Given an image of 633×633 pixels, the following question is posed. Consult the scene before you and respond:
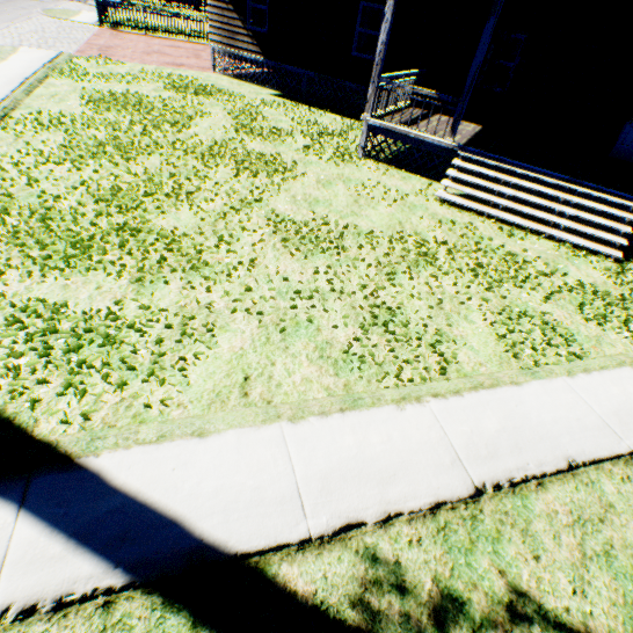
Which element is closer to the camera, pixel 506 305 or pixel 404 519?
pixel 404 519

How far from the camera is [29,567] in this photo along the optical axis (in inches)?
105

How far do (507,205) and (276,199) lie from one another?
18.7 feet

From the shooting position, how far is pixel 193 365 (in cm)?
446

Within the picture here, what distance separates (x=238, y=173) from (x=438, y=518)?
8.44 metres

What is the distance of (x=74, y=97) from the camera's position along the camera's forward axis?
1190cm

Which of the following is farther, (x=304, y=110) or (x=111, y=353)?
(x=304, y=110)

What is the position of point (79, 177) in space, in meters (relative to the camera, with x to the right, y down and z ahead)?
(-4.82, -2.80, 7.80)

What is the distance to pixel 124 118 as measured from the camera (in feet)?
36.2

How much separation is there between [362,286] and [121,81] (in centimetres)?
1384

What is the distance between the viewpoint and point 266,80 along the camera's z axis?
61.8 feet

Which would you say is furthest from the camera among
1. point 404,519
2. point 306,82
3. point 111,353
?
point 306,82

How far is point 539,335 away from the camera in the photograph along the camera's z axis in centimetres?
593

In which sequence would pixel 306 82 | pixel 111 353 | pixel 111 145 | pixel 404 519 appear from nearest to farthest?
pixel 404 519 < pixel 111 353 < pixel 111 145 < pixel 306 82

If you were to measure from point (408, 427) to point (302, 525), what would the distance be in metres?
1.60

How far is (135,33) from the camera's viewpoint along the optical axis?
2394 cm

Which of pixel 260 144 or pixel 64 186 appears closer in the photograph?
pixel 64 186

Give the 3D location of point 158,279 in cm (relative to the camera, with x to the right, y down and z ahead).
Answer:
(-235, -53, 562)

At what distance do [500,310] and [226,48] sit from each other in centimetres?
1776

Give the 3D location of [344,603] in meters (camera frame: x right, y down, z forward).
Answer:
(0.22, 2.21, 2.74)

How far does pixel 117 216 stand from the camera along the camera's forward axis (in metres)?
6.87

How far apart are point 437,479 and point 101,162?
923 cm

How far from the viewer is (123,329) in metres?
4.72
